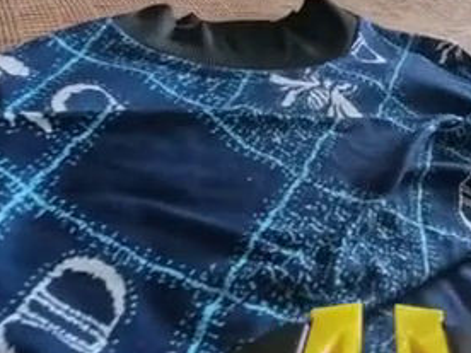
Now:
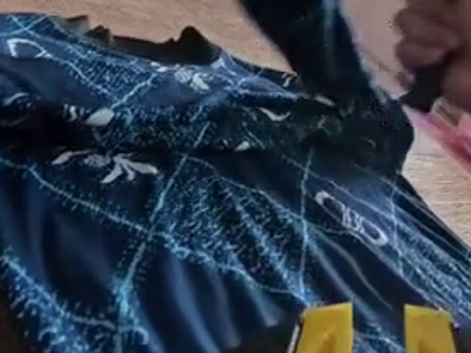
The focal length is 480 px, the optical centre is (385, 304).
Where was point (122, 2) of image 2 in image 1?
out of view
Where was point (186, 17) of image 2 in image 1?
out of view
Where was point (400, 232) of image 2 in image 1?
out of view
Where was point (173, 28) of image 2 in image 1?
out of view
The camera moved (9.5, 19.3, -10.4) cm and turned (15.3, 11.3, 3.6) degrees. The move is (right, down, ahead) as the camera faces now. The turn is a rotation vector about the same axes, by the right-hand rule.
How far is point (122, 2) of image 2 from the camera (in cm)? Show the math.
In image 1: out of view, so can't triangulate
Depth ≈ 59.9 cm
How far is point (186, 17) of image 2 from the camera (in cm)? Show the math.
In image 1: out of view, so can't triangulate
Depth ≈ 72.2 cm
